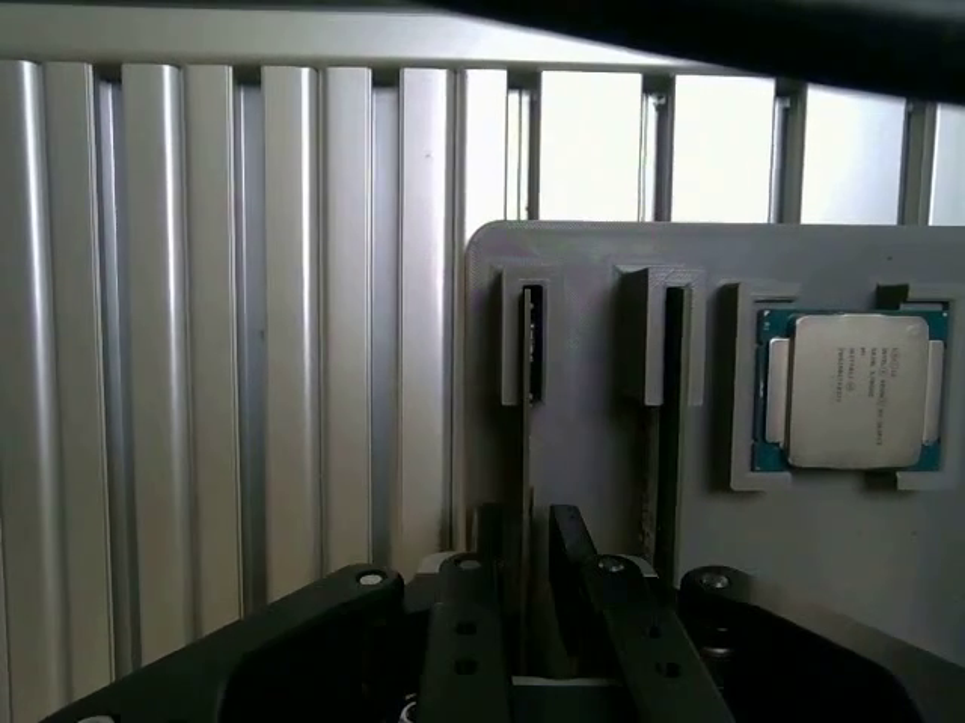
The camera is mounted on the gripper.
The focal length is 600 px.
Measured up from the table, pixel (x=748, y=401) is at 18 millimeters.
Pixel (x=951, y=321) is 18 millimeters above the table.
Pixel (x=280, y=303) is 0 millimeters above the table.
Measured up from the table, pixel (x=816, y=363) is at 22 millimeters.
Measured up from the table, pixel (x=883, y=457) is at 21 millimeters.
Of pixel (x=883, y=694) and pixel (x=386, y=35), pixel (x=883, y=694) is higher.
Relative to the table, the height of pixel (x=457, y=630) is 93 millimeters.
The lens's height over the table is 179 millimeters.
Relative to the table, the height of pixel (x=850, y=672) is 102 millimeters.
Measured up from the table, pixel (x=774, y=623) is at 91 millimeters.
